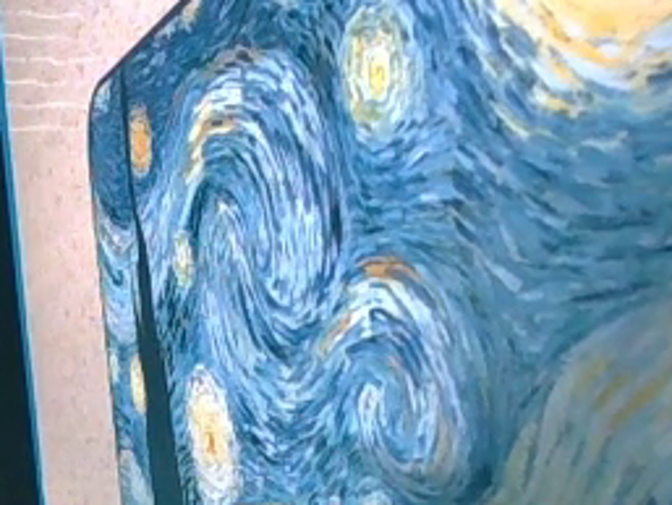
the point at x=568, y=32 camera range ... 84 mm
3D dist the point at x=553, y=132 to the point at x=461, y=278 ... 17 mm
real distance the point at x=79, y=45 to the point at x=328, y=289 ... 440 mm
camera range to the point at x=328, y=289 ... 119 mm
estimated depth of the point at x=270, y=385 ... 136 mm
